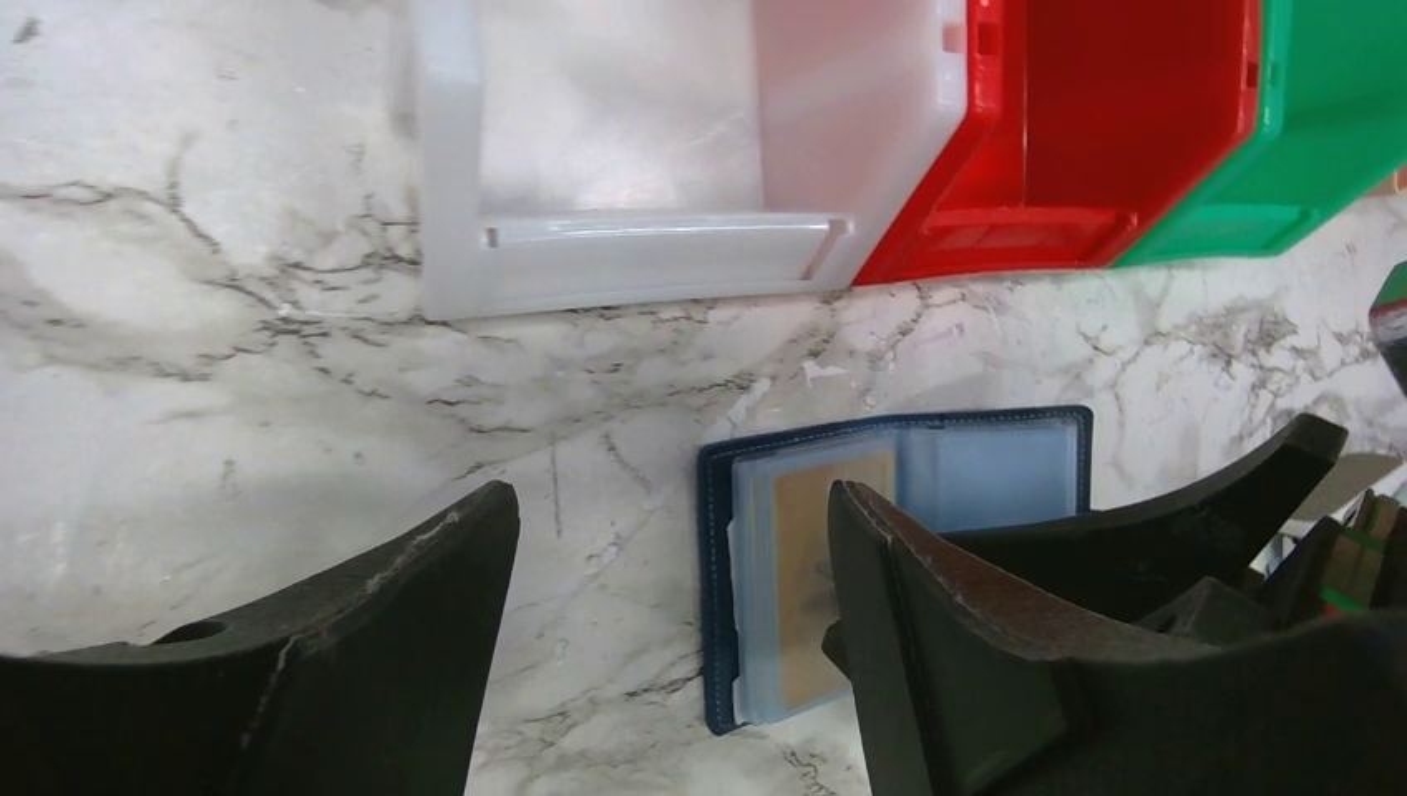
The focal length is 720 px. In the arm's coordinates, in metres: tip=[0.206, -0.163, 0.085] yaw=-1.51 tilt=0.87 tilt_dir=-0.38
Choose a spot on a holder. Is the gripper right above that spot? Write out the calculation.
Holder: at (783, 572)
Spot straight below the gripper: (569, 445)
Offset right in the picture ~ 0.069 m
Offset up in the picture ~ -0.047 m
Picture right, in the arm's axes = (cos(yaw), sin(yaw)) = (cos(-1.51), sin(-1.51)) = (0.061, -0.998)
Picture up, in the arm's axes = (-sin(yaw), cos(yaw)) = (0.998, 0.061)
Move = offset right * picture right + offset up * picture up = 0.069 * (0.061, -0.998) + (-0.047) * (0.998, 0.061) = (-0.043, -0.072) m
Goal = tip + move = (0.206, -0.163) + (-0.043, -0.072) = (0.163, -0.235) m
Distance to move = sqrt((-0.043)**2 + (-0.072)**2) = 0.084 m
Lined up (within 0.02 m)? 0.084 >= 0.02, so no
